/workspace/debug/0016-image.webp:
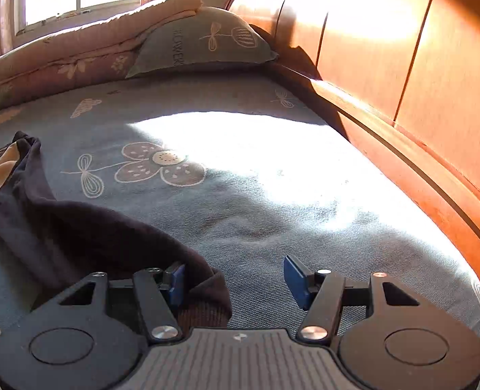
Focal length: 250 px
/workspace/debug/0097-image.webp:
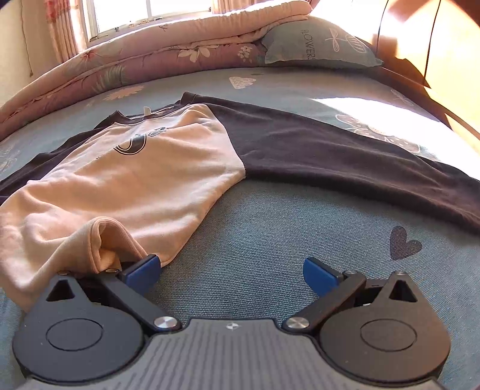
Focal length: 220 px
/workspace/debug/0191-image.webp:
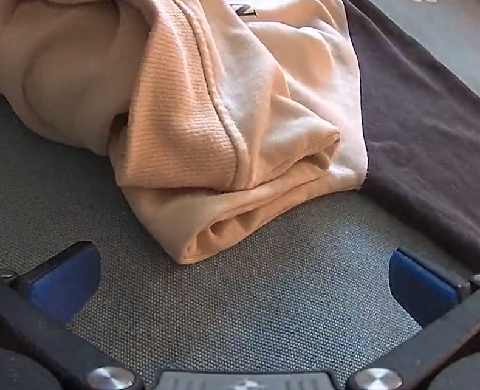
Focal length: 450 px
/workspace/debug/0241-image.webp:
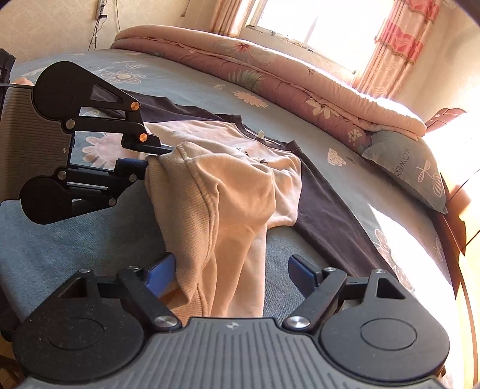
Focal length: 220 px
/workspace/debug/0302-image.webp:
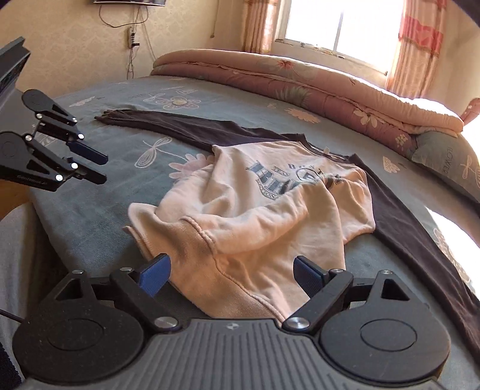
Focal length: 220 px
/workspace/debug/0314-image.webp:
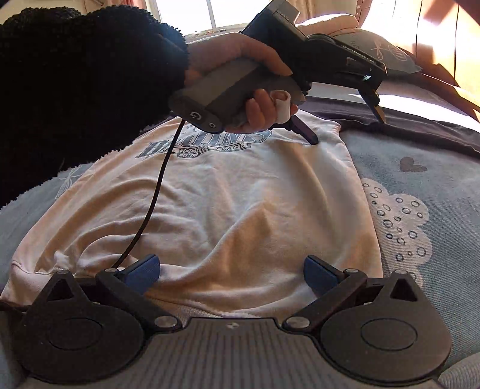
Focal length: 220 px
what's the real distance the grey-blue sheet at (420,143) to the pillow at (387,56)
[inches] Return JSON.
{"result_in": 25.9}
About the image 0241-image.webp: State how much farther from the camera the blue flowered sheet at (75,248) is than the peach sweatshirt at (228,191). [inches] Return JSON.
{"result_in": 1.7}
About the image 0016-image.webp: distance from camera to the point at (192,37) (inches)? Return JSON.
{"result_in": 24.5}
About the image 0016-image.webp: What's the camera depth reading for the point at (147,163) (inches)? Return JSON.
{"result_in": 13.3}
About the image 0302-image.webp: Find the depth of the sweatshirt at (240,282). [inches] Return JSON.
{"result_in": 8.8}
